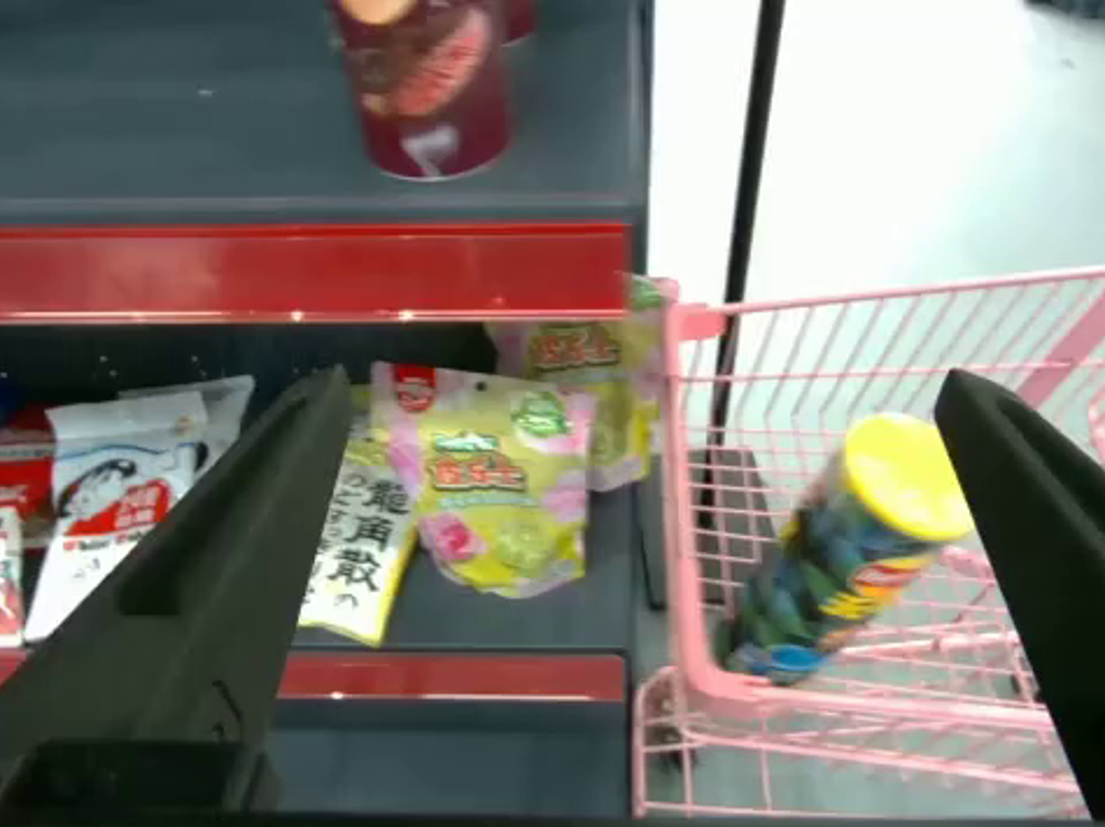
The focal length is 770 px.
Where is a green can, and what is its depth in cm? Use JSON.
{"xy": [845, 555], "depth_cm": 38.3}
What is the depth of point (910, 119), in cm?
219.0
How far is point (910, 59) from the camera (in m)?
2.374
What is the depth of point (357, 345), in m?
0.769
